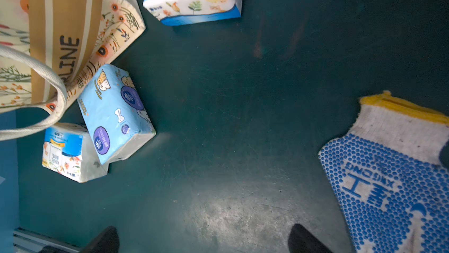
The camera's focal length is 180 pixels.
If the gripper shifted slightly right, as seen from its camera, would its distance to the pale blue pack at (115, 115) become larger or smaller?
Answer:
larger
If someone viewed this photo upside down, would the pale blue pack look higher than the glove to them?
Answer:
no
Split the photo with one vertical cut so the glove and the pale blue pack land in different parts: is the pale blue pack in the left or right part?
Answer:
left
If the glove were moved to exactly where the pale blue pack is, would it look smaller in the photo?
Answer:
yes
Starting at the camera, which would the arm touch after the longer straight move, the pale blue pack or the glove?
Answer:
the pale blue pack
